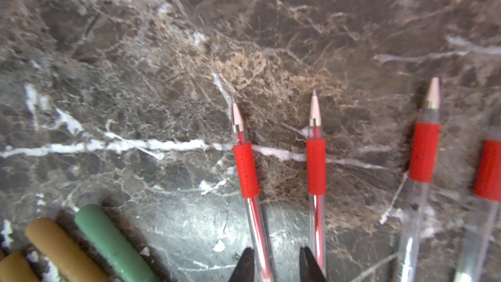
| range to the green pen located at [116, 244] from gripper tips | 11 cm. |
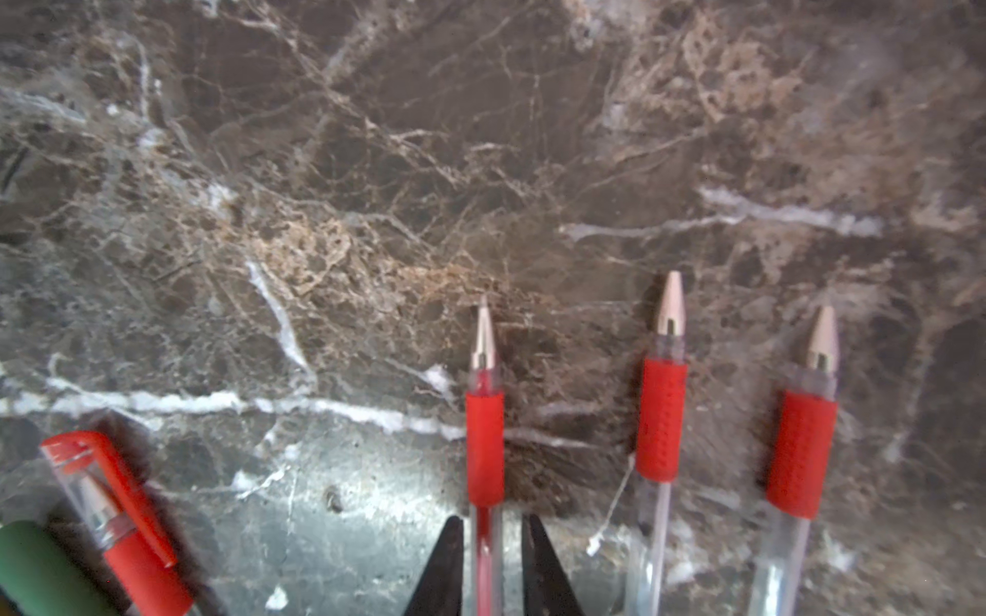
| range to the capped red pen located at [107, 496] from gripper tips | 12 cm. |
